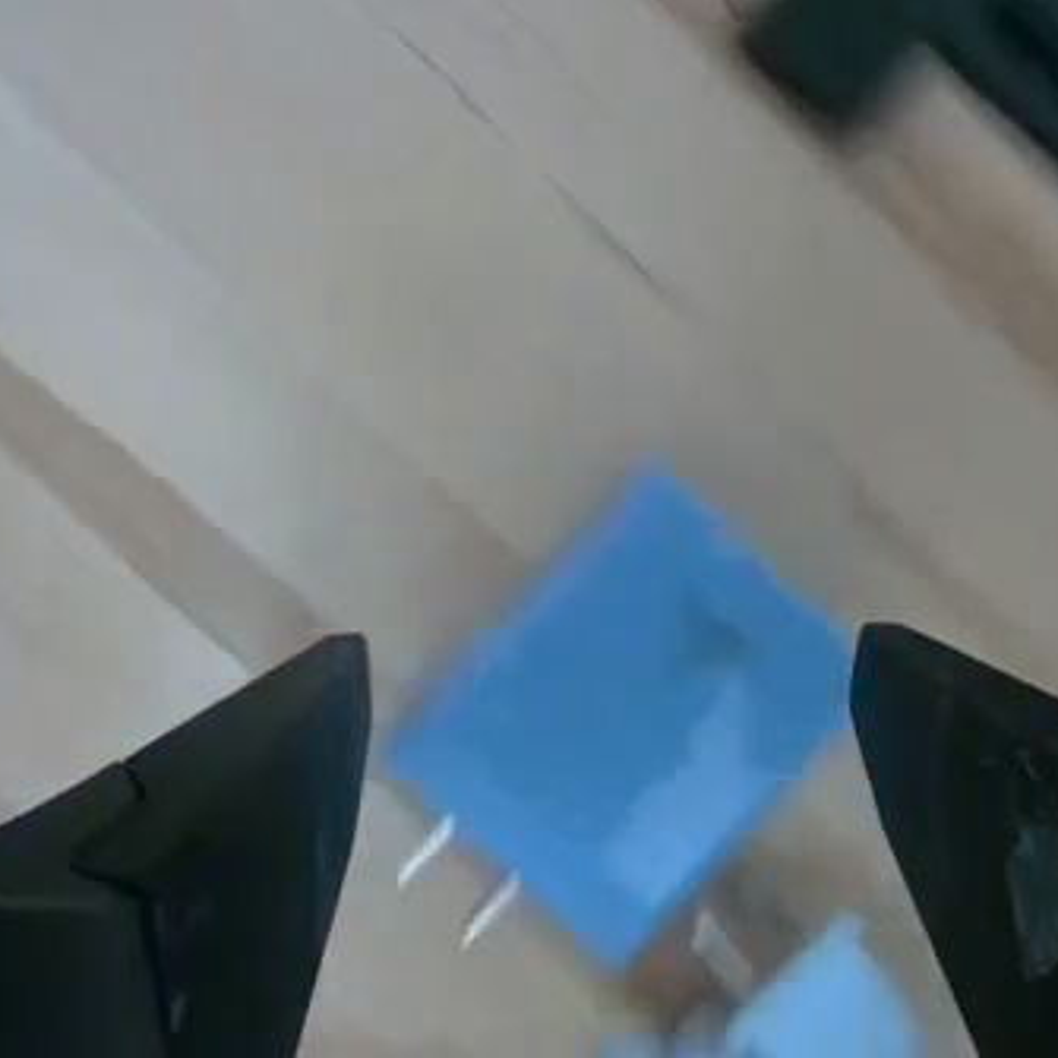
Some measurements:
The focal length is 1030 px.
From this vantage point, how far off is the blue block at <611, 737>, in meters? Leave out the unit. 0.141
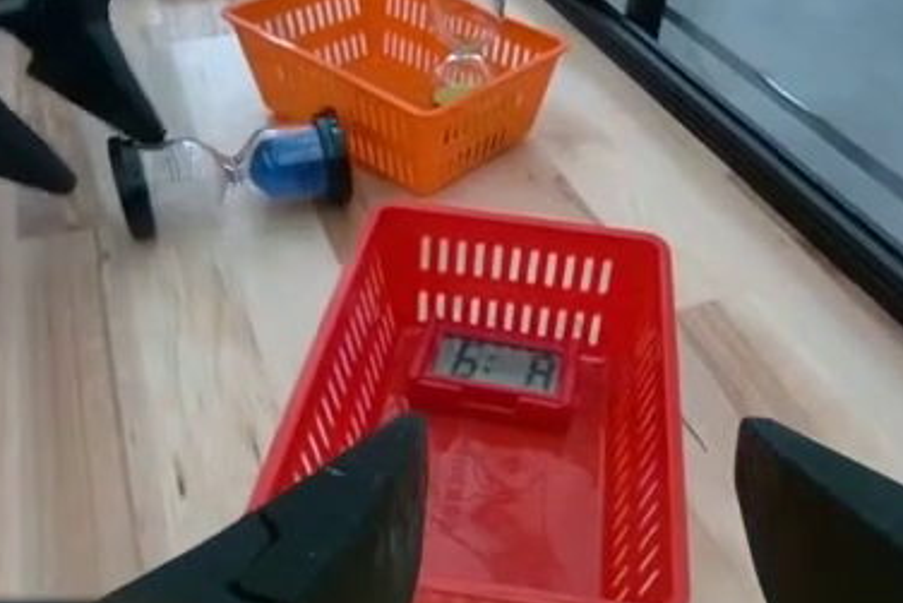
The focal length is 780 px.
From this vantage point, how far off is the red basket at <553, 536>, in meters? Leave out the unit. 0.262
